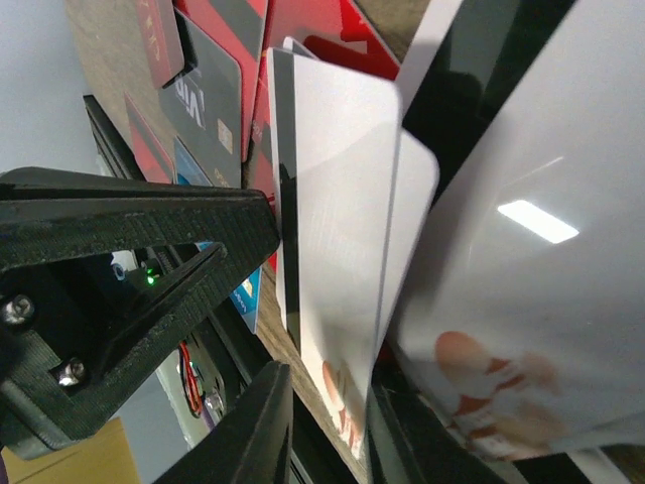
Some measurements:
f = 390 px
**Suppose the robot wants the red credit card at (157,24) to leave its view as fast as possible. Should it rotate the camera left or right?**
Right

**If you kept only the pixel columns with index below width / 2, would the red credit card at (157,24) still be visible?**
Yes

